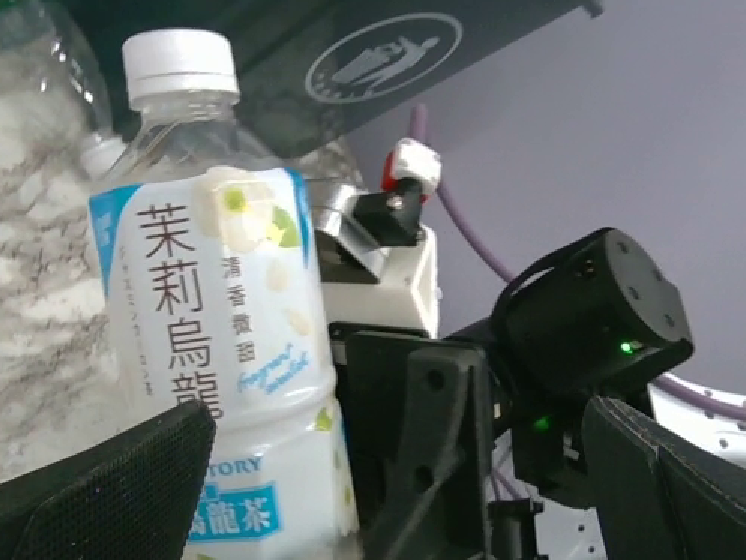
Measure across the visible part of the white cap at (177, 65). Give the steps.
Real size: about 2.9 cm
Edges: (125, 70), (232, 60)
Size in the image = sqrt((232 - 125)^2 + (70 - 60)^2) = 107 px
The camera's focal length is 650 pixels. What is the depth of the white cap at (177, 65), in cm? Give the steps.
Distance from the camera = focal length * real size / size in the image = 650 * 2.9 / 107 = 17.6 cm
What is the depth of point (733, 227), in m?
0.708
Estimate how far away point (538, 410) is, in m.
0.328
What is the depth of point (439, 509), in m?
0.230
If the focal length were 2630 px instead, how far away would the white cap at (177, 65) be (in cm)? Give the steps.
Distance from the camera = focal length * real size / size in the image = 2630 * 2.9 / 107 = 71.3 cm
